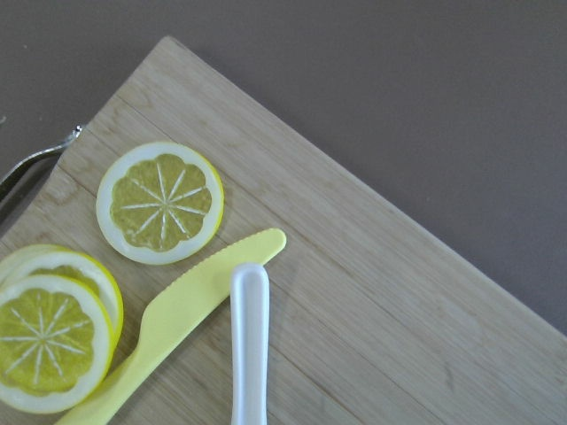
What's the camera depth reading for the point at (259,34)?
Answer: The camera is 221 mm from the point at (259,34).
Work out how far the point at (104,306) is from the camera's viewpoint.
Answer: Close to 176 mm.
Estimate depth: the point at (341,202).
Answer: The camera is 193 mm from the point at (341,202).
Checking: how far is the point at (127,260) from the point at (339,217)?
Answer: They're about 101 mm apart.
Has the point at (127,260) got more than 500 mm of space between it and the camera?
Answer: no
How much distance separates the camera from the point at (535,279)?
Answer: The depth is 200 mm.
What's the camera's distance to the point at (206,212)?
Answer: That's 189 mm.
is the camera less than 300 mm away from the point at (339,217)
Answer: yes
